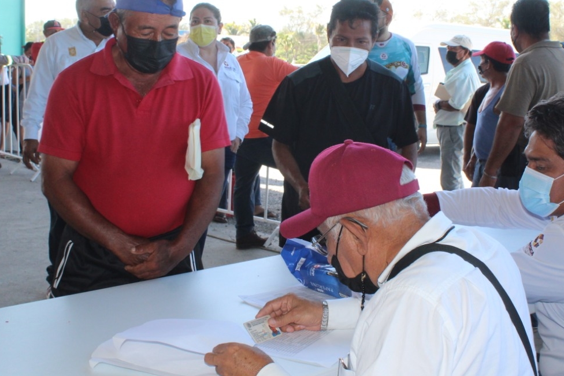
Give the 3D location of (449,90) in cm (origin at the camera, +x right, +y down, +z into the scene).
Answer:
(169, -99, 630)

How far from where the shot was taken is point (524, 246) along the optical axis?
191 cm

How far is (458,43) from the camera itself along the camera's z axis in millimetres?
6538

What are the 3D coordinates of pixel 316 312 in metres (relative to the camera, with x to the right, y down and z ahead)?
(0.10, 0.37, 1.87)

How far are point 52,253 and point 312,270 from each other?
5.30 feet

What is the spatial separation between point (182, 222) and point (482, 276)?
1440 mm

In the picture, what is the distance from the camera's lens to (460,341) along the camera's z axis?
1.09m

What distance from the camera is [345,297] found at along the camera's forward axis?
2.12 m

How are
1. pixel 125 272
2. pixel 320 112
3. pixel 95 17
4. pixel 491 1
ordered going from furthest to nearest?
pixel 491 1, pixel 95 17, pixel 320 112, pixel 125 272

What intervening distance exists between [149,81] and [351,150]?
4.08 ft

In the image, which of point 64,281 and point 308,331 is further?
point 64,281

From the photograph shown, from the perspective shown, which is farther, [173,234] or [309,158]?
[309,158]

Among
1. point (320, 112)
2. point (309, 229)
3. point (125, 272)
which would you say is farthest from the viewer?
point (320, 112)

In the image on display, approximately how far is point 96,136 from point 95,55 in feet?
1.02

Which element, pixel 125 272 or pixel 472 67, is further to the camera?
pixel 472 67

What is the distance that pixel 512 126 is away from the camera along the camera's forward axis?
3805 millimetres

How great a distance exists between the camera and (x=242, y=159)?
544 centimetres

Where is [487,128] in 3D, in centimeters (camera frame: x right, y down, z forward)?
(143, -41, 432)

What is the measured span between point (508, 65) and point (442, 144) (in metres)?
1.75

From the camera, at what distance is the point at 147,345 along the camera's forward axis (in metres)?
1.57

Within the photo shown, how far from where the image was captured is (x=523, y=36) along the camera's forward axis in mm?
3939

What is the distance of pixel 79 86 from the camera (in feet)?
7.22

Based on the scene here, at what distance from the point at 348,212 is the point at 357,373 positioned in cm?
32
